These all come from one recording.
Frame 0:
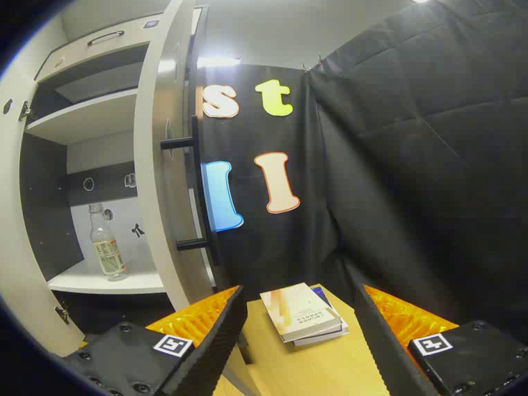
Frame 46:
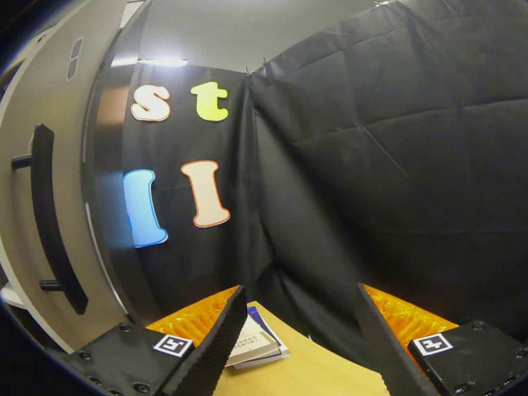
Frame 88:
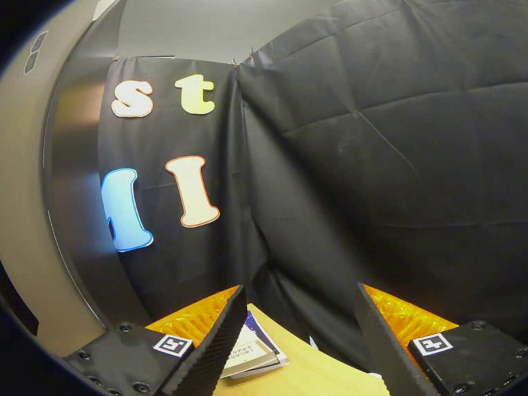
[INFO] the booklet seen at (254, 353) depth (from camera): 405 mm
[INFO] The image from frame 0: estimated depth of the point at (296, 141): 1092 mm
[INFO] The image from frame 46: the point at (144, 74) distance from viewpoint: 804 mm
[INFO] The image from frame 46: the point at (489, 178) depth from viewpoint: 323 mm
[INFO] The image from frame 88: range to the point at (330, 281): 725 mm
